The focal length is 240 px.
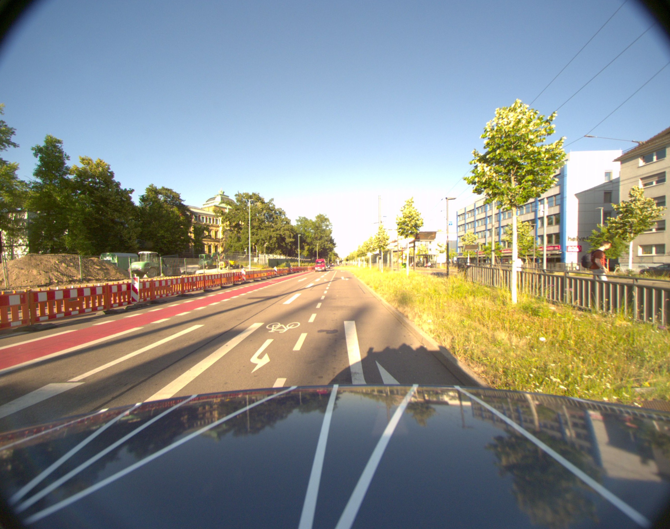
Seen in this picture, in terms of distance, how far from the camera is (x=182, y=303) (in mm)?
11357

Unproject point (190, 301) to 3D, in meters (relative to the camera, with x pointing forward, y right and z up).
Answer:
(11.81, -7.30, -1.73)

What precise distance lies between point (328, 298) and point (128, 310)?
8.11 m

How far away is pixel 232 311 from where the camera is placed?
8.64 m

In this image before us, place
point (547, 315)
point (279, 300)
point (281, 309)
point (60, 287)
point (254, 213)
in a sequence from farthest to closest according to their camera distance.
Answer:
point (254, 213)
point (60, 287)
point (279, 300)
point (281, 309)
point (547, 315)

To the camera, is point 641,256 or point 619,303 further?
point 641,256

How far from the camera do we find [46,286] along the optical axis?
563 inches

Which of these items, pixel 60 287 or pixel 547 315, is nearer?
pixel 547 315

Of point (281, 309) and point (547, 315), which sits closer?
point (547, 315)

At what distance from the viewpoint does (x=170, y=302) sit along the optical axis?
11728mm

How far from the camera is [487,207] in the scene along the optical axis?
598cm

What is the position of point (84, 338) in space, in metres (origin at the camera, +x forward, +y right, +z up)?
(5.98, -6.39, -1.81)

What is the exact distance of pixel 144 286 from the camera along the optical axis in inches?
409

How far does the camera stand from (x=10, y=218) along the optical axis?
38.2 m

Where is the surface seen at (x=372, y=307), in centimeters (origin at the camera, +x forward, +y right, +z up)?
(848, 131, -145)

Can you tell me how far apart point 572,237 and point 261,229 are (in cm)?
6873

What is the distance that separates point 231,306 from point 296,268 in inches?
1460

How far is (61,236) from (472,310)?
46976mm

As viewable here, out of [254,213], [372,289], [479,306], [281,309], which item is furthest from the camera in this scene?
[254,213]

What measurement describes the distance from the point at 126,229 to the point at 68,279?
28.4 m

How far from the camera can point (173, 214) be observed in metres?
44.2

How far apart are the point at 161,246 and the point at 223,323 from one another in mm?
45000

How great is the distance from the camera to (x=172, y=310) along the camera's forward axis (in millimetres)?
9472
